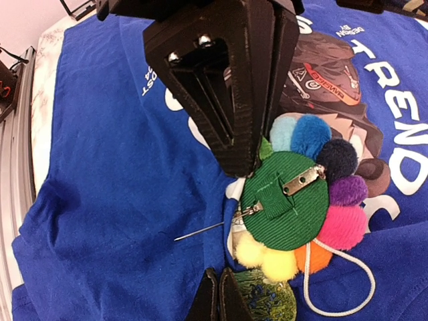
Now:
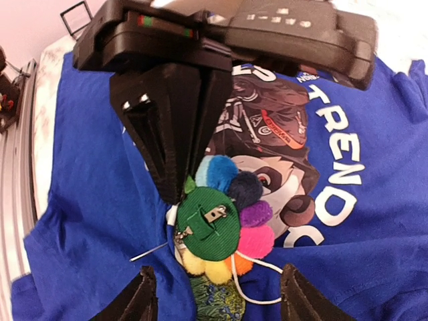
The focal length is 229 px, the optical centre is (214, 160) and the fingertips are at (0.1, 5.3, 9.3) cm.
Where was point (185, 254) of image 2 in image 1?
[242, 239]
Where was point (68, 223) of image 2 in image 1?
[65, 215]
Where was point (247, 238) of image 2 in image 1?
[335, 220]
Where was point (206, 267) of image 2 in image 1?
[267, 259]
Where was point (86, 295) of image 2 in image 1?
[91, 308]
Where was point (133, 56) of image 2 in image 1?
out of view
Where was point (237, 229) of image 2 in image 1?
[324, 207]
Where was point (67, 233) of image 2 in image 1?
[60, 228]
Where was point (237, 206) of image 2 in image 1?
[327, 177]
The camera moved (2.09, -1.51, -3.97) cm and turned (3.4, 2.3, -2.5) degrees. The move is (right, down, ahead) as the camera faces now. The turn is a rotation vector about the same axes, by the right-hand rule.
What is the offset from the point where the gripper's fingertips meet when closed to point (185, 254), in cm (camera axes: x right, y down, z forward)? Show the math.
Same point in image 1: (242, 239)
Lens distortion: too large to triangulate
Depth by eye ~ 12.1 cm
Right of the camera ~ -1.7 cm
Down from the camera ~ 5.4 cm
Offset = (right, down, depth) - fingertips = (-1.7, 5.4, 12.1) - (0.1, 5.3, 9.3) = (-1.8, 0.1, 2.8) cm
Between the fingers? no
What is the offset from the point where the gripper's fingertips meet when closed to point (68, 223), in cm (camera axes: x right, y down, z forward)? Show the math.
Same point in image 1: (65, 215)
Lens distortion: too large to triangulate
Depth by eye ~ 14.6 cm
Right of the camera ~ -11.2 cm
Down from the camera ~ 4.9 cm
Offset = (right, down, depth) - fingertips = (-11.2, 4.9, 14.6) - (0.1, 5.3, 9.3) = (-11.3, -0.4, 5.3) cm
Between the fingers? no
